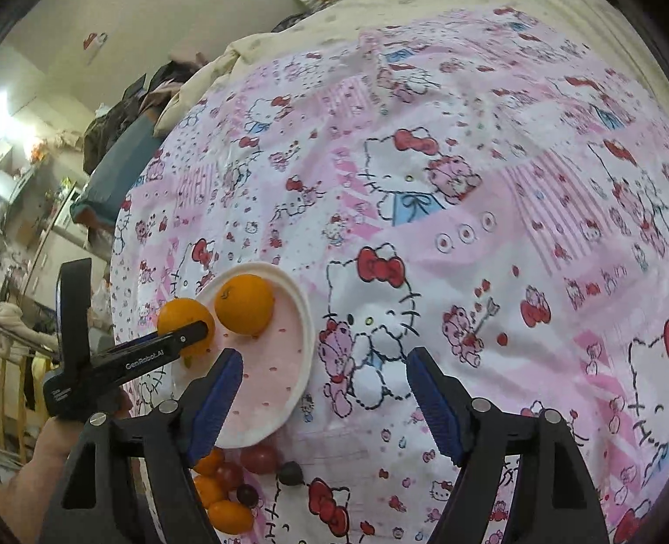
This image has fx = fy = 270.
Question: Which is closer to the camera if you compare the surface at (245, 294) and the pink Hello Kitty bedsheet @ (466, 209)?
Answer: pink Hello Kitty bedsheet @ (466, 209)

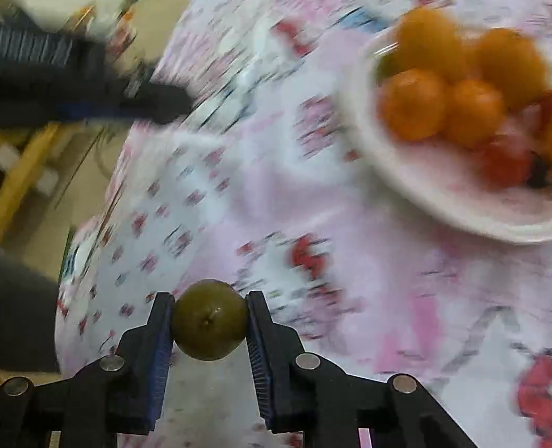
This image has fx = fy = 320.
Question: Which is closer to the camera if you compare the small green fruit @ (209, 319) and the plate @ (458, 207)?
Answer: small green fruit

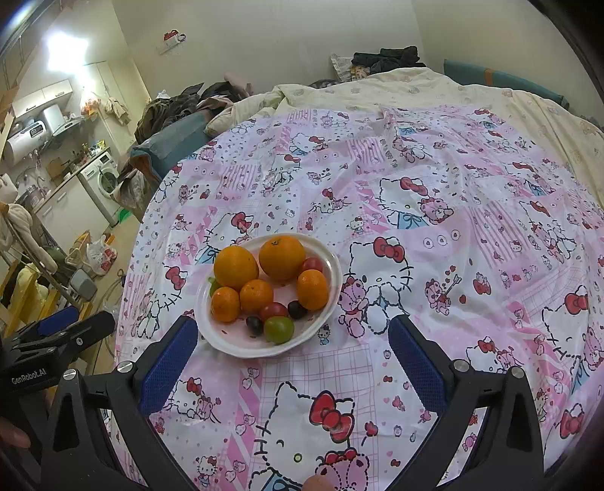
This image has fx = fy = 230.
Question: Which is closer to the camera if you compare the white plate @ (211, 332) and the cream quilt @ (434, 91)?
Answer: white plate

